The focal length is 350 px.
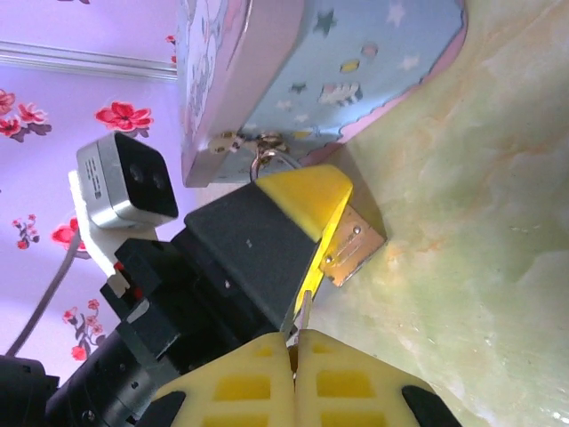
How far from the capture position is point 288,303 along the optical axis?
12.8 centimetres

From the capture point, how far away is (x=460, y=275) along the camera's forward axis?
117 mm

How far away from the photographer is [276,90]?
0.128m

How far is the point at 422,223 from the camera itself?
0.133 meters

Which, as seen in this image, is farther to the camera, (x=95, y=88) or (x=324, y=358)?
(x=95, y=88)

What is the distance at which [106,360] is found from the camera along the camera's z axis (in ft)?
0.476

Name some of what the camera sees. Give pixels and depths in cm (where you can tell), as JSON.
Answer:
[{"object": "padlock", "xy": [357, 246], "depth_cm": 15.0}, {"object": "key", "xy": [306, 310]}]

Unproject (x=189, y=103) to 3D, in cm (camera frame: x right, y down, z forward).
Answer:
(-5.4, -6.2, 19.3)

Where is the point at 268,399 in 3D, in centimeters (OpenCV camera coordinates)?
(-0.3, 3.3, 6.1)

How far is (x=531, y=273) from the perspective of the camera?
0.313 ft

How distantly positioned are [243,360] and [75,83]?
88.5 cm

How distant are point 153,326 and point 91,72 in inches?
33.25

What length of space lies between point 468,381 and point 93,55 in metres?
0.903

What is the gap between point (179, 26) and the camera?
0.224m

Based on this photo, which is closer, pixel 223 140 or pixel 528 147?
pixel 528 147

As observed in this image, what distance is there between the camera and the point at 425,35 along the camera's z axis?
4.22 inches

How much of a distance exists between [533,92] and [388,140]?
62 millimetres

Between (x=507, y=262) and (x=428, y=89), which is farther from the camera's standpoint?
(x=428, y=89)
